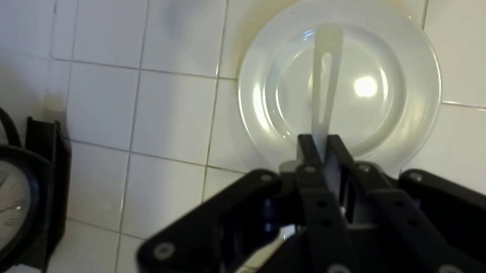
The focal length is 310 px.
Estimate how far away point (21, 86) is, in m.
0.42
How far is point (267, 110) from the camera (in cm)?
35.8
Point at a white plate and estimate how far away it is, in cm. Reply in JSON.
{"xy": [418, 86], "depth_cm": 32.4}
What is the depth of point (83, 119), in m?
0.44
